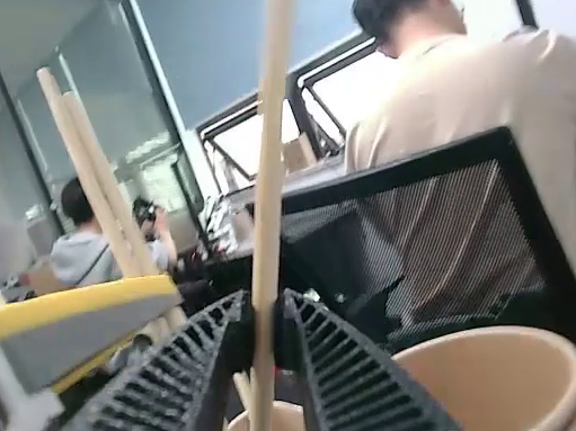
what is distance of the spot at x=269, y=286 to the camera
That's 129 mm.
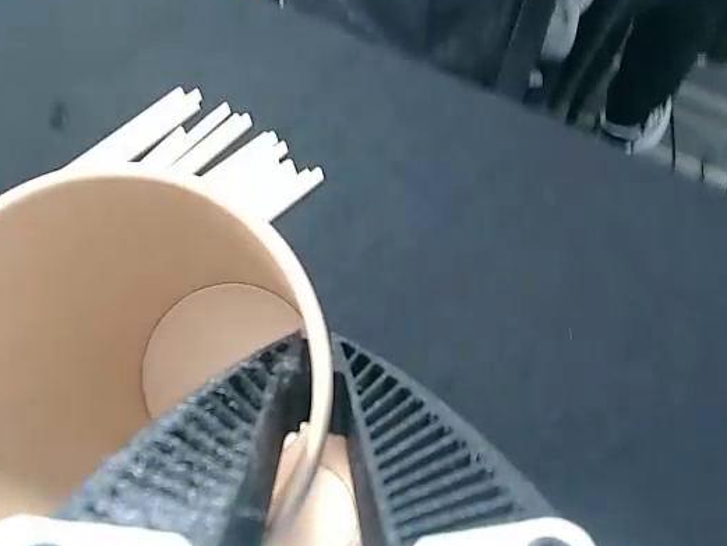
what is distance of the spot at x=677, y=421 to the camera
That's 382 mm.
